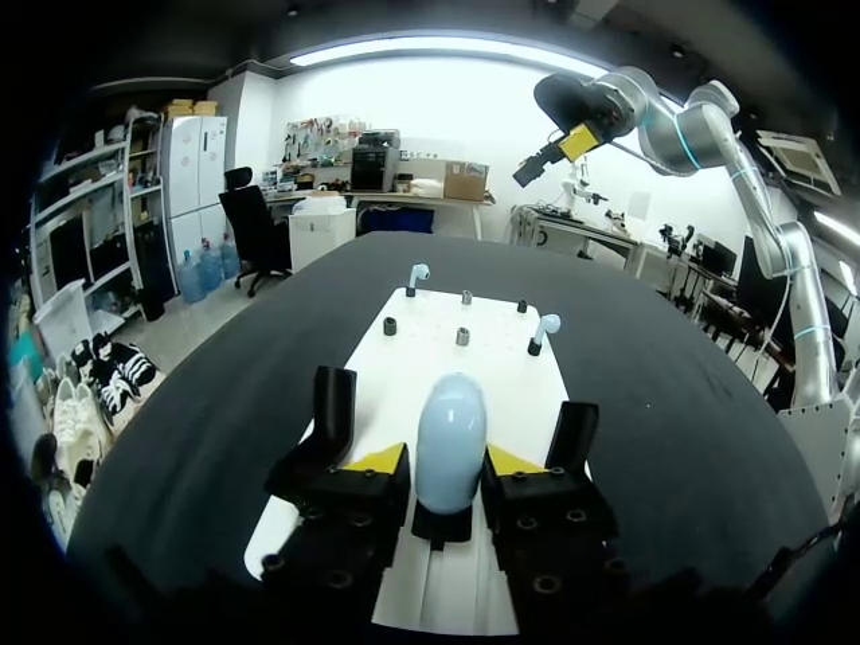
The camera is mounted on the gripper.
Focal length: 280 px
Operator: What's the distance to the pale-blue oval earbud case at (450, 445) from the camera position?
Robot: Estimated at 8.7 centimetres.
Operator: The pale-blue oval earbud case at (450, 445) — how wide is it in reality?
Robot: The pale-blue oval earbud case at (450, 445): about 2.3 centimetres.
